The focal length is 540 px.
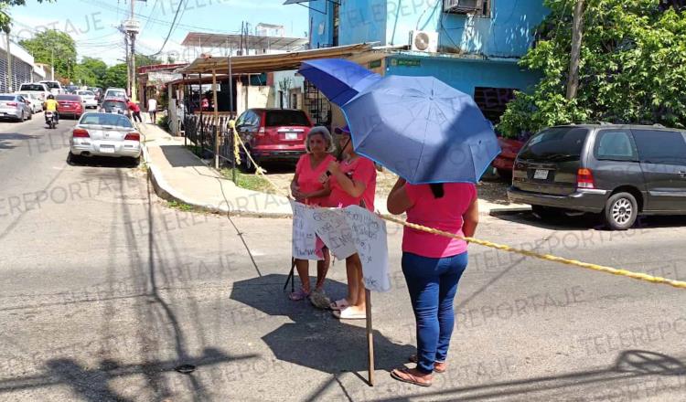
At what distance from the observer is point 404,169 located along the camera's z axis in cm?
300

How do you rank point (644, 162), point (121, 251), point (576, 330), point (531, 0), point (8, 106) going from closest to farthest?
point (576, 330) → point (121, 251) → point (644, 162) → point (531, 0) → point (8, 106)

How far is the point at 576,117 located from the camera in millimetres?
11875

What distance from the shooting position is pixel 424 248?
338 cm

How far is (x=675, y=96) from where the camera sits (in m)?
11.4

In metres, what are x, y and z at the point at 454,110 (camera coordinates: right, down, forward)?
(0.67, -0.55, 3.28)

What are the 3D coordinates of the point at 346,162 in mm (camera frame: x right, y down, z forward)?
(24, -296, 4121)

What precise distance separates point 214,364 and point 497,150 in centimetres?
240

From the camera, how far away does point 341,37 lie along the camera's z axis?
55.2ft

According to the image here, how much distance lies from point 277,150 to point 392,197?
10226 millimetres

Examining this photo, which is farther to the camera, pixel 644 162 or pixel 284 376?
pixel 644 162

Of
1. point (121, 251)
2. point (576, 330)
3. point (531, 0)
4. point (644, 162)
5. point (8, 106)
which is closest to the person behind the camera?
point (576, 330)

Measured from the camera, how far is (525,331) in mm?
4613

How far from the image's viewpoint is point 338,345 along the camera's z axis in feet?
13.8

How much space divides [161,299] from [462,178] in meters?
3.25

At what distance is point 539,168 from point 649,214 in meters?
2.06

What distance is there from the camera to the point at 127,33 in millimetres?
41719

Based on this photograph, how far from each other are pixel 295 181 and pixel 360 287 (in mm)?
1123

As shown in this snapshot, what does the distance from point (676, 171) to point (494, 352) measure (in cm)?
725

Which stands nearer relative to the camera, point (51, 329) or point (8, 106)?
point (51, 329)

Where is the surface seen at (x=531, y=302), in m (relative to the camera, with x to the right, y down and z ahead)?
(1.87, 1.01, 5.36)

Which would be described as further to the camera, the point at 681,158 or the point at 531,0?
the point at 531,0

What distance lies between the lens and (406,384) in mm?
3629
